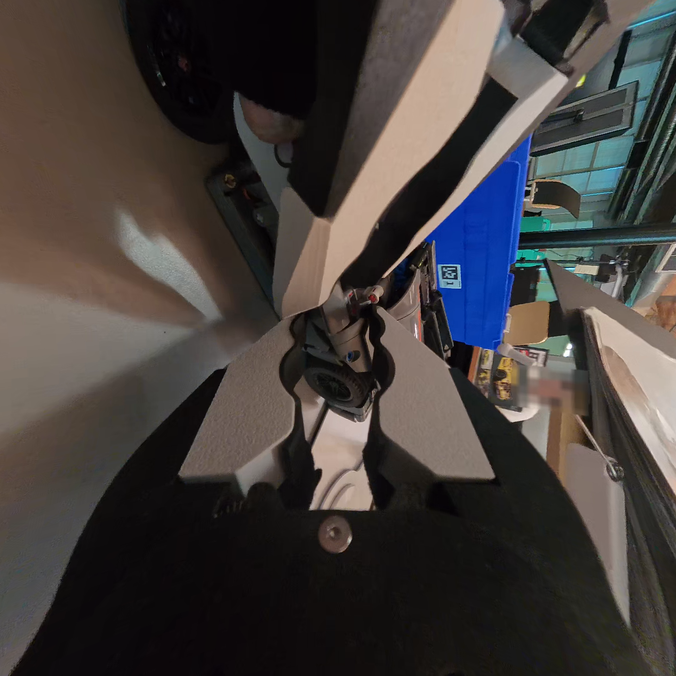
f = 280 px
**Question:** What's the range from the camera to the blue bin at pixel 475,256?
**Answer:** That's 36.0 centimetres.

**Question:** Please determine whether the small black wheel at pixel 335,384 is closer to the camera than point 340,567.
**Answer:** No.

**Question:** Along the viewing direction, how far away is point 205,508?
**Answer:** Close to 5.6 centimetres.

